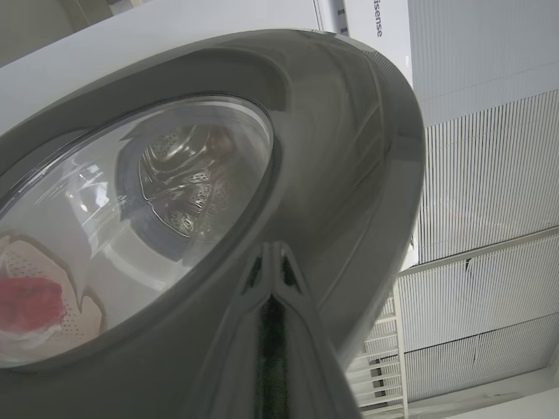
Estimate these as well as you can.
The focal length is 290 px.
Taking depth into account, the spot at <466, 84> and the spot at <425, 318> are 1.63 m apart.
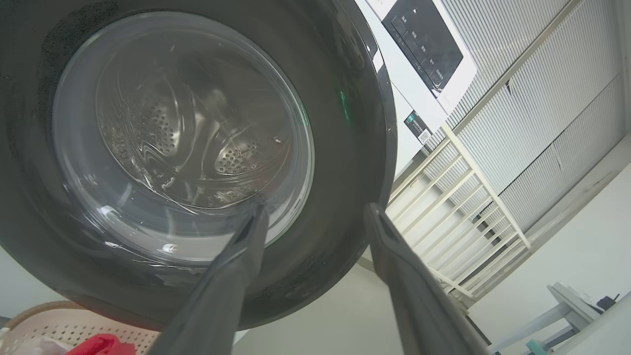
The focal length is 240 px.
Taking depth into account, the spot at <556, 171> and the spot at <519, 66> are 1.25 m apart.
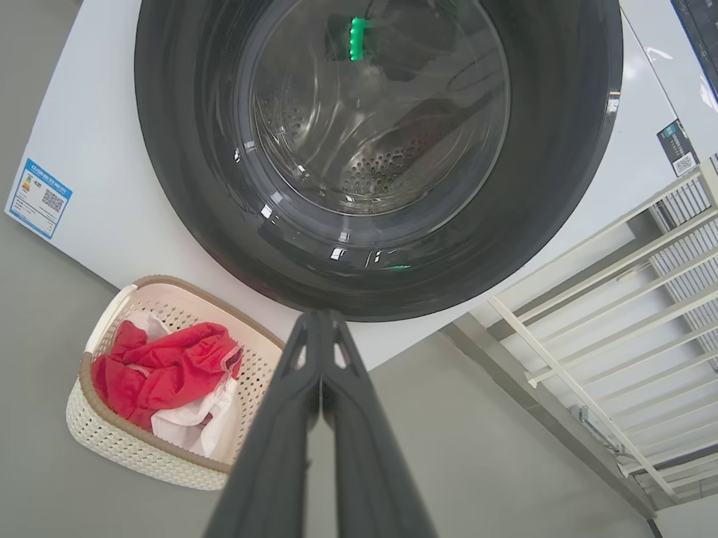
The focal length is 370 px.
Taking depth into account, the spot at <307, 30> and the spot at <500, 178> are 0.27 m apart.
